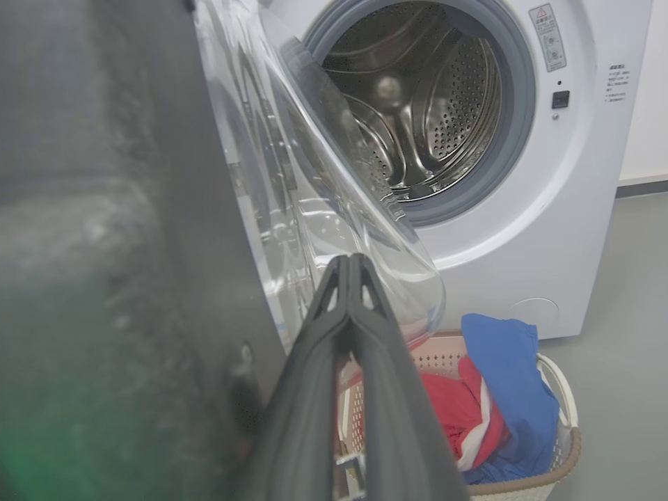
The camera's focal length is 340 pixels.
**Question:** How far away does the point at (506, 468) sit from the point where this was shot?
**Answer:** 0.428 metres

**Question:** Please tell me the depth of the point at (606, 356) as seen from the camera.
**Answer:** 0.609 metres

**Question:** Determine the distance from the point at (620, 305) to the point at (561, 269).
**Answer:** 0.308 metres

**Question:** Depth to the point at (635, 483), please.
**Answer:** 0.434 metres

